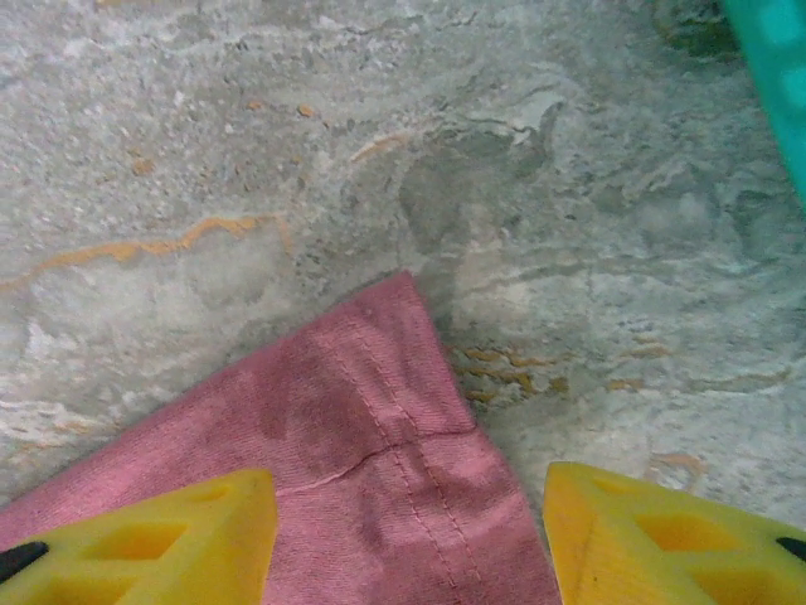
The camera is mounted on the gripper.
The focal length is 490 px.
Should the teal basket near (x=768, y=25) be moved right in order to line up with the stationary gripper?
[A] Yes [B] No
B
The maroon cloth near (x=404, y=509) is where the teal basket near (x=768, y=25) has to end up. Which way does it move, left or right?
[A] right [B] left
B
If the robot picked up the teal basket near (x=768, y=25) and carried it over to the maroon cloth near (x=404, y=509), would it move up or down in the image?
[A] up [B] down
B
